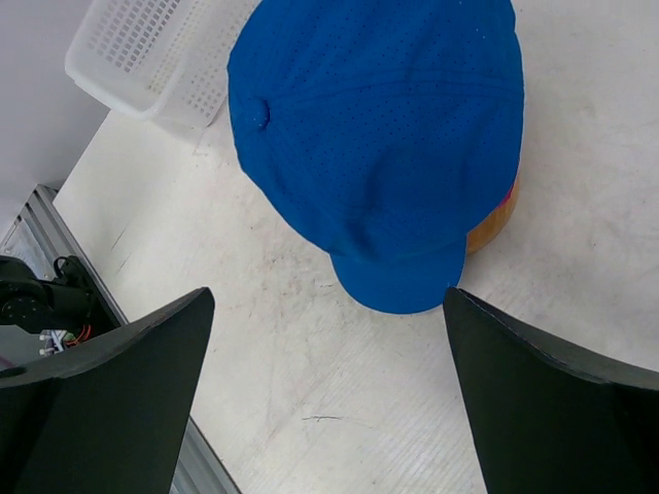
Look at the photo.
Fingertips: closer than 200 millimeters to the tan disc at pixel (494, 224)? no
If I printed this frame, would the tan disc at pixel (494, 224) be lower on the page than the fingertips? no
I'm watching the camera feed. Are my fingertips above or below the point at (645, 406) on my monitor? above
